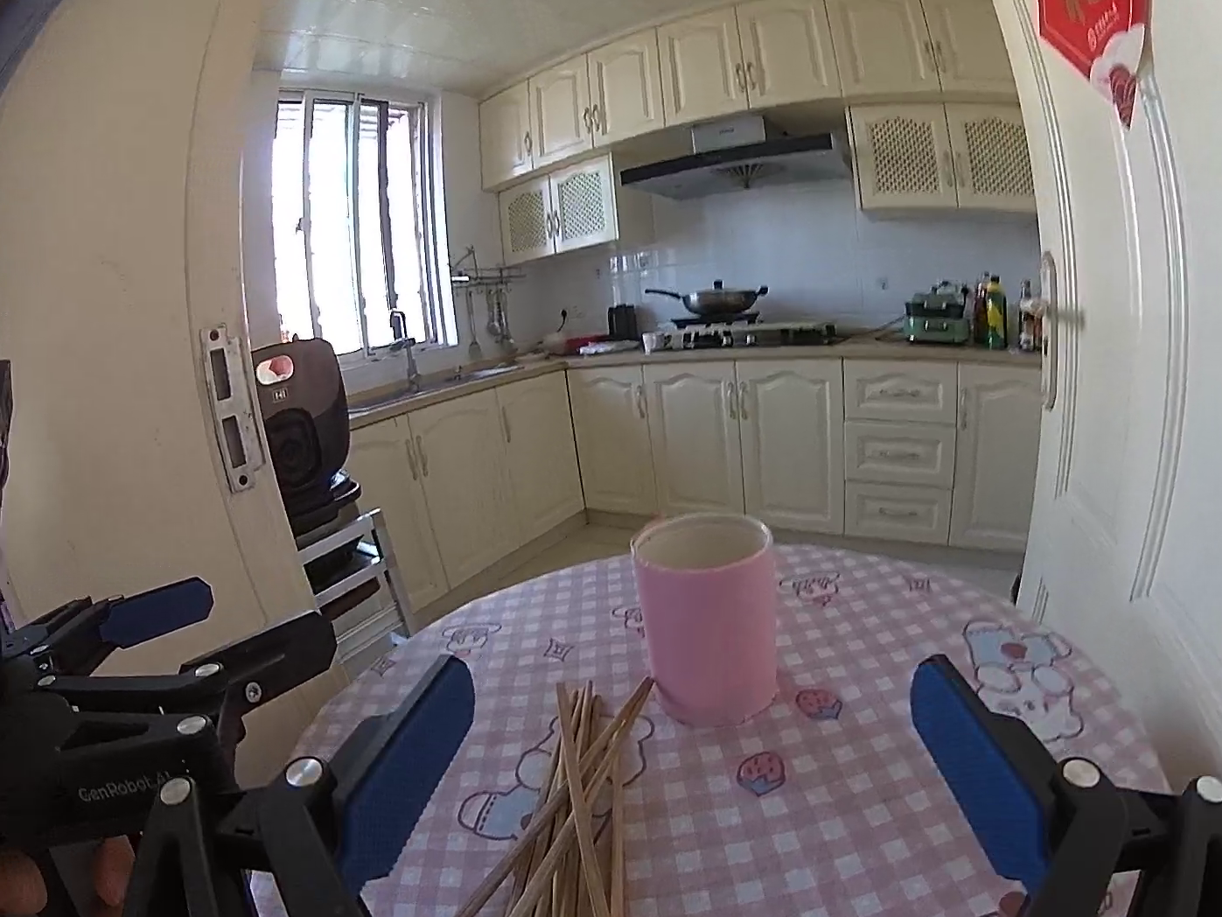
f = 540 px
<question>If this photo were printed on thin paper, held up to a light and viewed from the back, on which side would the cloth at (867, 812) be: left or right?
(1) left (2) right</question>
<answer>(1) left</answer>
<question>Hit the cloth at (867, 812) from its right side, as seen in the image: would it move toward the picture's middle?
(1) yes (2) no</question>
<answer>(1) yes</answer>
